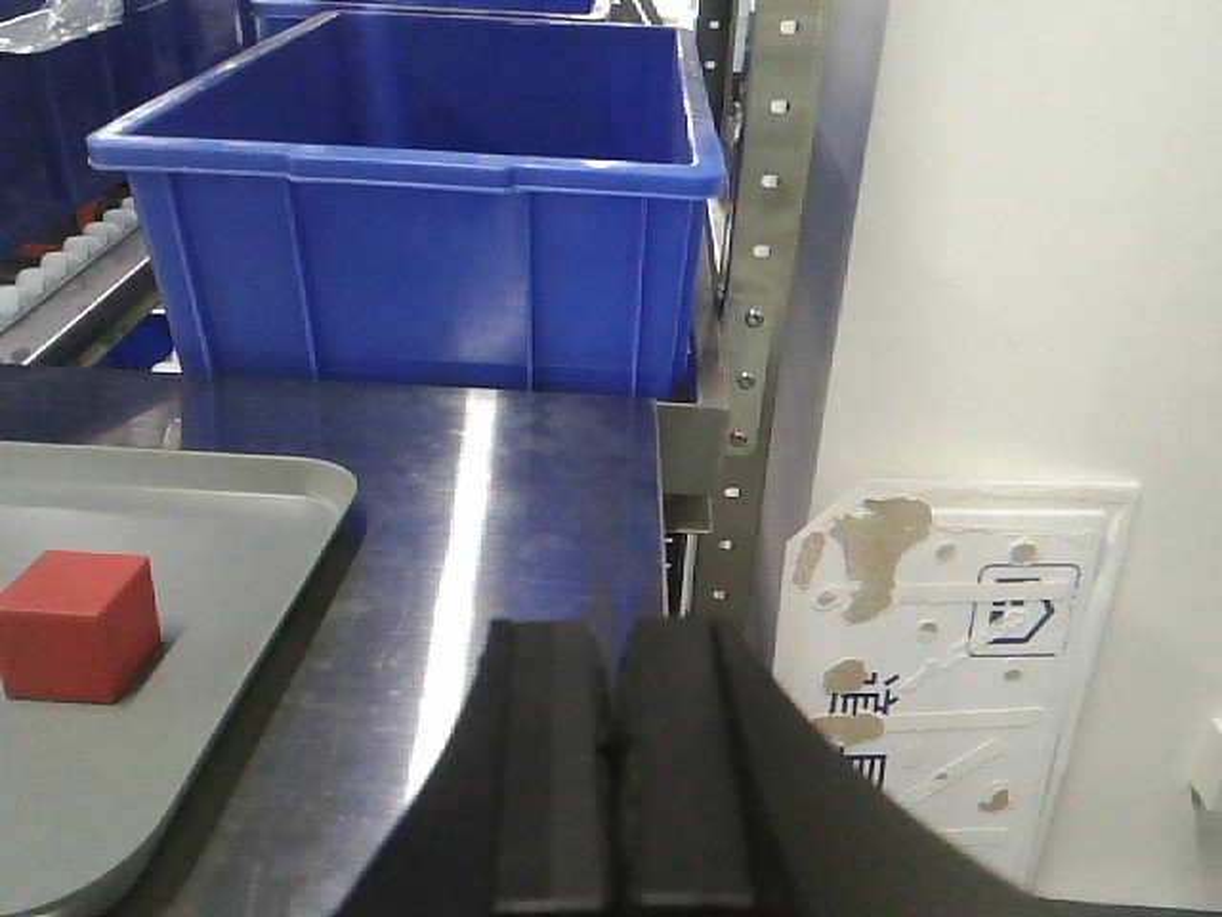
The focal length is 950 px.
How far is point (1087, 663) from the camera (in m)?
0.934
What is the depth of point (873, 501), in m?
0.852
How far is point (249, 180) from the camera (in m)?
0.532
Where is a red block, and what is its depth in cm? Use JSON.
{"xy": [75, 627], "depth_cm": 30.1}
